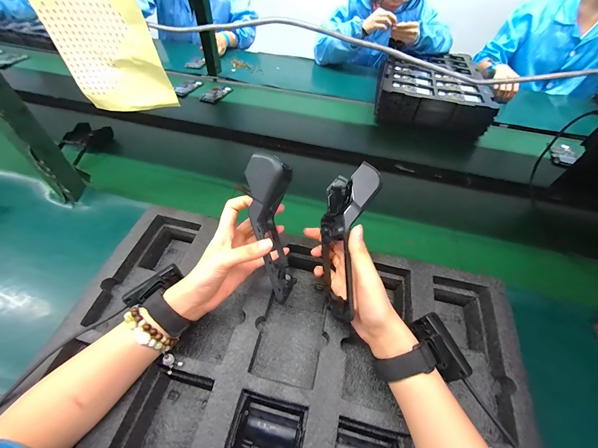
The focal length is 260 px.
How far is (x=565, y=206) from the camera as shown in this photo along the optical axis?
596 mm

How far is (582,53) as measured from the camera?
0.99 metres

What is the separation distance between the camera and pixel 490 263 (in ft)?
1.70

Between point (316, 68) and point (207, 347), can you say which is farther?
point (316, 68)

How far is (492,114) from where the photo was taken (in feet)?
2.43

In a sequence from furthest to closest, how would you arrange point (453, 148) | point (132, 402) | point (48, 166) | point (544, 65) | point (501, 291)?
1. point (544, 65)
2. point (453, 148)
3. point (48, 166)
4. point (501, 291)
5. point (132, 402)

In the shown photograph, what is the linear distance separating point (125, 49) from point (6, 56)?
130.4 centimetres

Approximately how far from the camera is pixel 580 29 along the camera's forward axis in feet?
3.17

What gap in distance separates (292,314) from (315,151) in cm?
48.0

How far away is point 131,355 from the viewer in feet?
0.93

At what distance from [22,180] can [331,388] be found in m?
0.81

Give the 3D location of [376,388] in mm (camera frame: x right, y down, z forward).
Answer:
(99, 210, 335)

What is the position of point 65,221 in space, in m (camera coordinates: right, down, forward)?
(-0.479, -0.005, 0.539)

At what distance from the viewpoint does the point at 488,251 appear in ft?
1.72

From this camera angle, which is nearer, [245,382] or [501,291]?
[245,382]

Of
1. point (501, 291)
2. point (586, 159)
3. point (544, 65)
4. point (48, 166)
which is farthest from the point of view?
point (544, 65)

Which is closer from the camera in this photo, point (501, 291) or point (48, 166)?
point (501, 291)

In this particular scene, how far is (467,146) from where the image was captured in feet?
2.68

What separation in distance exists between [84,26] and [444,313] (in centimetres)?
64.0

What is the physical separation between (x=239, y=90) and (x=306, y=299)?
0.83 meters

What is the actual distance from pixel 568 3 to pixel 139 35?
1.43 m

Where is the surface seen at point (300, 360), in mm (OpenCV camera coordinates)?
(3, 183, 352)

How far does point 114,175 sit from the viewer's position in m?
0.62
